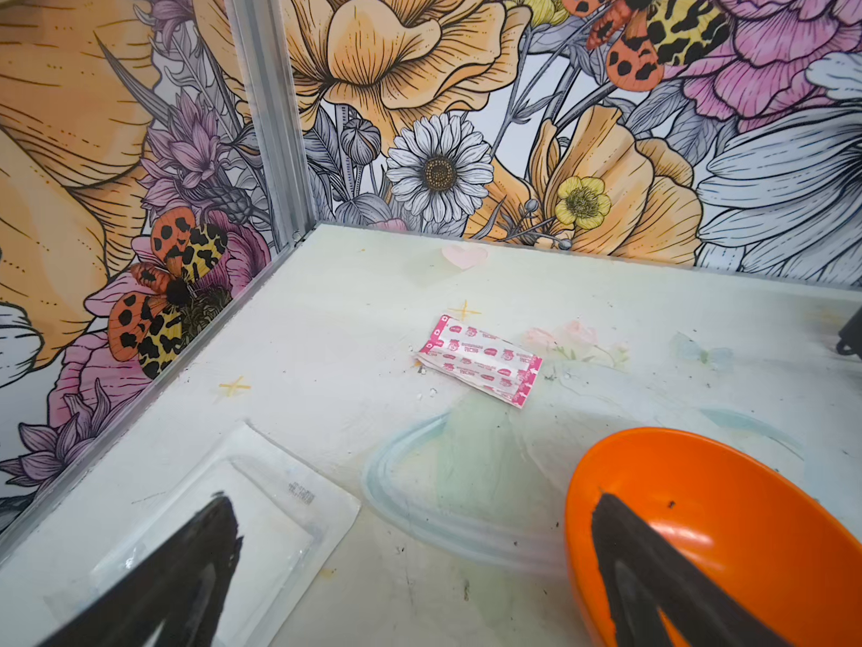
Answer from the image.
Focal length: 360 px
**how long is the small pink-white packet actually, not in the image
Roughly is fine.**
3 inches

**Range to the small pink-white packet? Roughly is fine.**
12 inches

**How much distance separates the camera from the orange bowl? Roughly is fine.**
7 inches

